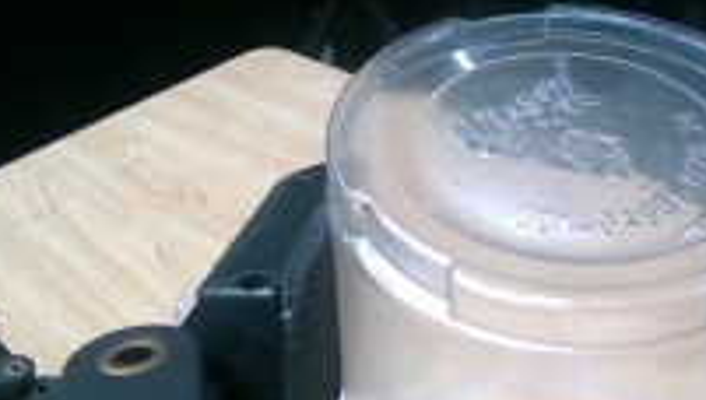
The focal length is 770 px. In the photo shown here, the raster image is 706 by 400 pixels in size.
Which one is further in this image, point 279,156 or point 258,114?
point 258,114

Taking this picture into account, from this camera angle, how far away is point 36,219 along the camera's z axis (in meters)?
0.551

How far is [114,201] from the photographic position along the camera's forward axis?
557mm

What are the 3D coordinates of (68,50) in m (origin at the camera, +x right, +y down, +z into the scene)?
(-0.412, -0.221, 1.198)

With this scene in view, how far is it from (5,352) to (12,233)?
32.9 cm

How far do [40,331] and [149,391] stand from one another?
0.425m

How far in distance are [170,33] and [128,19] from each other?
89mm

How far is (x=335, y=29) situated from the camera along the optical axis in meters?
1.666

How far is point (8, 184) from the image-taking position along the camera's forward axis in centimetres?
59.0

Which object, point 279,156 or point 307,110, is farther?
point 307,110

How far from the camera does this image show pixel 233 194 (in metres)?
0.551

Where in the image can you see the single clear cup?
(563, 292)

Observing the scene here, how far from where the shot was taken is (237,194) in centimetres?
55.0

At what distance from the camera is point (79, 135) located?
0.638 m

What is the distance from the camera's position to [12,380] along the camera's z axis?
0.715ft

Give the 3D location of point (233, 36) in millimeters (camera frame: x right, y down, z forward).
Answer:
(-214, -303, 1458)

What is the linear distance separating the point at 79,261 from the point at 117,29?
32.59 inches

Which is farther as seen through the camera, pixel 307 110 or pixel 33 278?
pixel 307 110
